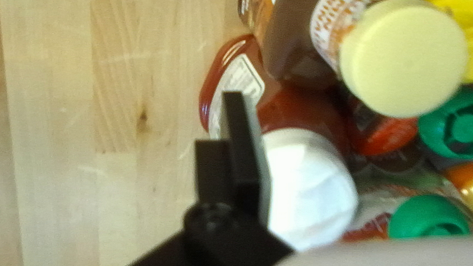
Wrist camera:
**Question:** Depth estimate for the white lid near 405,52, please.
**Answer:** 16.9 centimetres.

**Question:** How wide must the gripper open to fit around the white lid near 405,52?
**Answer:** Around 3.5 centimetres across.

